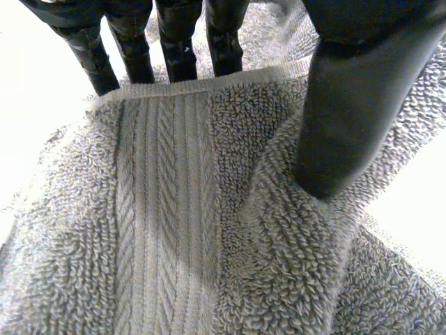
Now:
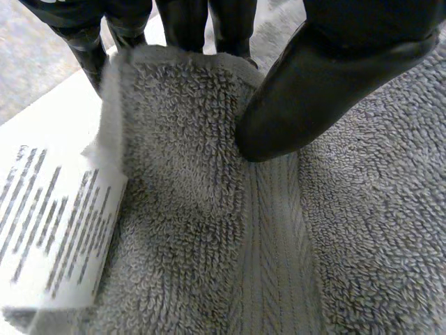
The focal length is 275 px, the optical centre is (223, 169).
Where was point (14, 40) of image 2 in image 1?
out of view
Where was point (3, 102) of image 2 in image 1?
out of view
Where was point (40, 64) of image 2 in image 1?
out of view
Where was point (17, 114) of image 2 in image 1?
out of view
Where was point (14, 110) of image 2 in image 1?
out of view
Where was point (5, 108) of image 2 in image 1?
out of view
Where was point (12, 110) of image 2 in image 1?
out of view
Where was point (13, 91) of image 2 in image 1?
out of view
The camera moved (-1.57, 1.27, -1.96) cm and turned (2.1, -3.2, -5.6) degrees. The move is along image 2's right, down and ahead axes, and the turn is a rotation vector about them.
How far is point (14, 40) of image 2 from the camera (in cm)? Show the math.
In image 1: out of view, so can't triangulate
Depth by eye ≈ 55.5 cm
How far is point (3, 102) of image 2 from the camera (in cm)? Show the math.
In image 1: out of view, so can't triangulate
Depth by eye ≈ 57.7 cm
